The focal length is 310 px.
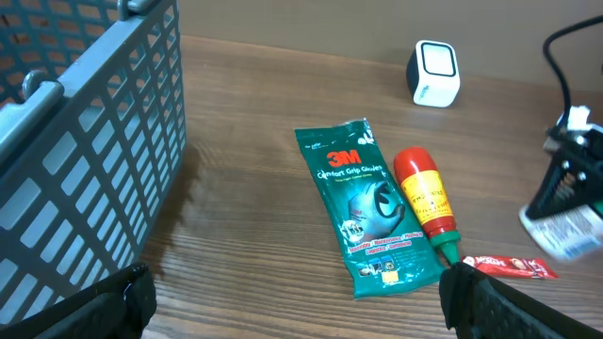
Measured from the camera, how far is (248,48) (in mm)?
700

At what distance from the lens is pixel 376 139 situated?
56.4 cm

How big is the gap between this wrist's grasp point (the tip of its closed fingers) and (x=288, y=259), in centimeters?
31.6

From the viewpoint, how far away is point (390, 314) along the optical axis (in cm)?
37.3

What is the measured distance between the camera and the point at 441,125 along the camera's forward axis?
0.617 metres

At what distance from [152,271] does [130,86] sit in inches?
9.00

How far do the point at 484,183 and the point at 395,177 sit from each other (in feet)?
0.551

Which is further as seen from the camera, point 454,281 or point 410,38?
point 410,38

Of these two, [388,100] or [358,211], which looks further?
[388,100]

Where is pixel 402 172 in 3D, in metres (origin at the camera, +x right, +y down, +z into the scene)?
(0.155, 0.004, 0.477)

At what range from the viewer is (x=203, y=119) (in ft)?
1.771

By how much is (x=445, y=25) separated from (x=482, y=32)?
0.090m

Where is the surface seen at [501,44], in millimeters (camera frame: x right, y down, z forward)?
(457, -290, 697)

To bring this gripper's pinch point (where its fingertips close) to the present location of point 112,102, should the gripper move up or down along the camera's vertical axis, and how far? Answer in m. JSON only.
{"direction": "up", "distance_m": 0.084}

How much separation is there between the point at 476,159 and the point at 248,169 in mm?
418

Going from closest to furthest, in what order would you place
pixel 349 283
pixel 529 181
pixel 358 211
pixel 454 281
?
pixel 454 281 < pixel 349 283 < pixel 358 211 < pixel 529 181

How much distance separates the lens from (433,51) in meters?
0.637

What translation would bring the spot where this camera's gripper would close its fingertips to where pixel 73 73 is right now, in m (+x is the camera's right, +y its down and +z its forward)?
(-0.139, -0.093, 0.089)

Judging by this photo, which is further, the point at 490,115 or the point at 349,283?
the point at 490,115

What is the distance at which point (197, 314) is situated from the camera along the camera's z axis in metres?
0.345

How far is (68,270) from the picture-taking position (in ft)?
0.697

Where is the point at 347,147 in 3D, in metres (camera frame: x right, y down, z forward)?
(0.075, -0.039, 0.521)

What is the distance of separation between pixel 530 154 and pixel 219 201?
59.6 centimetres

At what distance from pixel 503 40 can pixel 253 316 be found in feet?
2.532

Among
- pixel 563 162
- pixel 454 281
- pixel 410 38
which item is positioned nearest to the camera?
pixel 454 281

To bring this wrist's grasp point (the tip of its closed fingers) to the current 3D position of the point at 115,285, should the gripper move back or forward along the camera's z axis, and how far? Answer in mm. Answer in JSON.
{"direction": "back", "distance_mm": 18}

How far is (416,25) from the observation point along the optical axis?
0.671m
